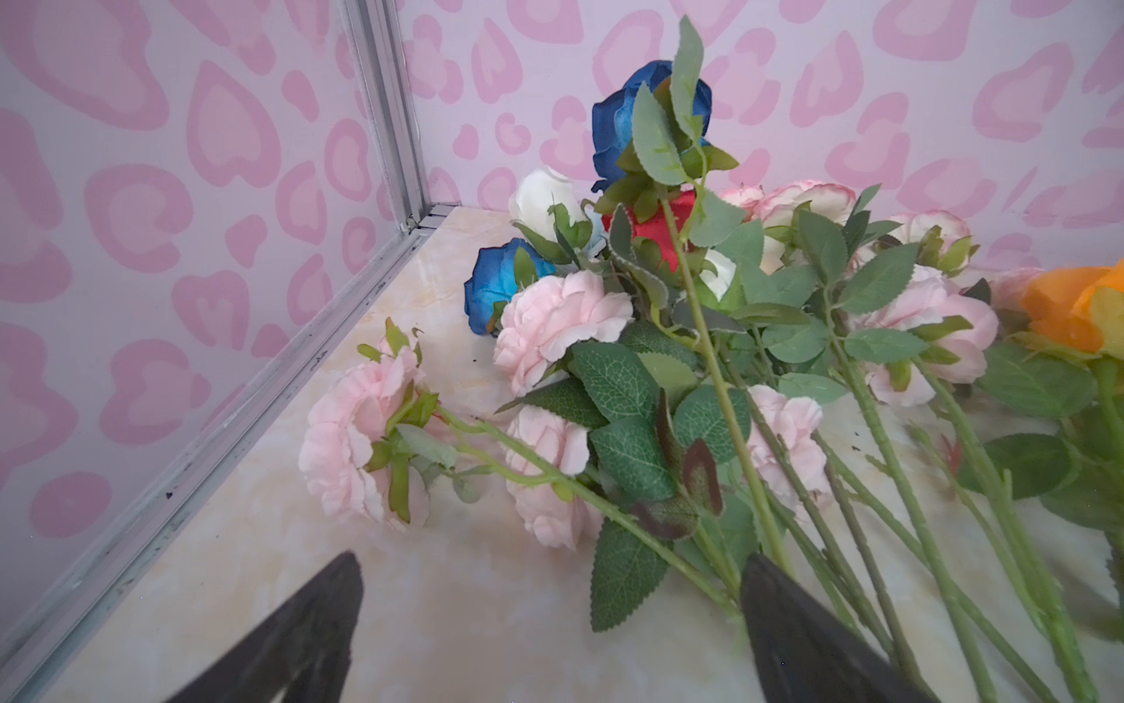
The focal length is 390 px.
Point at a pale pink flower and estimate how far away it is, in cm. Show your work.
Position in the image: (564, 311)
Opposite edges: (493, 359), (605, 293)
Size in pixels = √((605 - 493)² + (359 - 293)²) = 130 px
Actual size ≈ 6.2 cm
Depth = focal length · actual size / size in pixels = 390 · 6.2 / 130 = 18.6 cm
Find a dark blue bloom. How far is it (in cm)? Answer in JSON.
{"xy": [614, 108], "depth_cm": 20.7}
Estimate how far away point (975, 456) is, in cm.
20.6
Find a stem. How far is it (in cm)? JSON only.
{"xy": [868, 406], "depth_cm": 20.6}
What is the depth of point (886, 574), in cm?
18.6
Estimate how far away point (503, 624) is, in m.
0.170
